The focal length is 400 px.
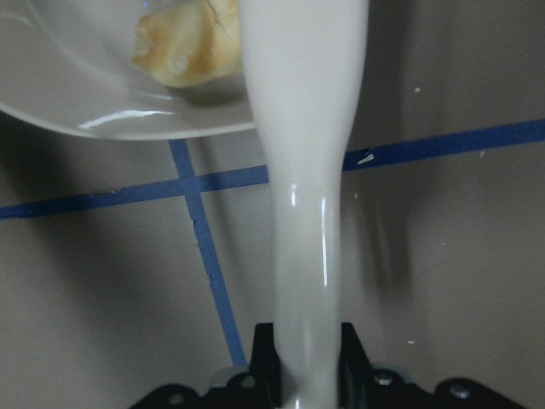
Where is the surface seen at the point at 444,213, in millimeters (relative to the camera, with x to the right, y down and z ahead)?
(86, 4, 199)

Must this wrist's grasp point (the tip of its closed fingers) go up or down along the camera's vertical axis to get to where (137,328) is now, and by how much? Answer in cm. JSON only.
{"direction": "down", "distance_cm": 2.5}

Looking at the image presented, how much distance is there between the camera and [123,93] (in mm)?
202

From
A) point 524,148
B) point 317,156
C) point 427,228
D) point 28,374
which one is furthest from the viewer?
point 28,374

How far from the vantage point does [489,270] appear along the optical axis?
204mm

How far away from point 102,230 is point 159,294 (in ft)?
0.176

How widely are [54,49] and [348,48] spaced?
0.161 m

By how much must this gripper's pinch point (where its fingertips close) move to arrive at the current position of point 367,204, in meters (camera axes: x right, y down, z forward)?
(0.036, -0.058, 0.045)

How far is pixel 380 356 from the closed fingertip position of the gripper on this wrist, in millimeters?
98

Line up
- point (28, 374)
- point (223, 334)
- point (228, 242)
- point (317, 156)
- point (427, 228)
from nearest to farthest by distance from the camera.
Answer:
point (317, 156) < point (427, 228) < point (228, 242) < point (223, 334) < point (28, 374)

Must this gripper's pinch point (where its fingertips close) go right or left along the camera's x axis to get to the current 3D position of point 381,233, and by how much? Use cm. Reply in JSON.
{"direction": "right", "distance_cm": 4.5}

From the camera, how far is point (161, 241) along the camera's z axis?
239 mm

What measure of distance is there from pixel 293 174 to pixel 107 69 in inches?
5.25

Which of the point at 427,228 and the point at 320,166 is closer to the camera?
the point at 320,166

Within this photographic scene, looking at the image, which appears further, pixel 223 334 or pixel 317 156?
pixel 223 334

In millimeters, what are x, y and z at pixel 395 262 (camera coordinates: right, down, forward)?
(66, 30, 213)

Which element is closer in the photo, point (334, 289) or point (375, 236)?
point (334, 289)

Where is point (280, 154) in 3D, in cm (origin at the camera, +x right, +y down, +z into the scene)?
(0.2, -1.6, 12.4)

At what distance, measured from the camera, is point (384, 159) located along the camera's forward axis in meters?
0.195

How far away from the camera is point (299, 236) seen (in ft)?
0.416

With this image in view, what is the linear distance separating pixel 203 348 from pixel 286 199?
0.574 ft

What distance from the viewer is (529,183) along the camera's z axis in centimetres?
18.5

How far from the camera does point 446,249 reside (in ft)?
0.673

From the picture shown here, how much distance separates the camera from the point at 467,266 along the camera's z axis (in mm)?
206

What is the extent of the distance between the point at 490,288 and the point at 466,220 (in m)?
0.042

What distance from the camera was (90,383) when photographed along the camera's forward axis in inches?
11.79

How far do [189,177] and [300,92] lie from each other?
11.6cm
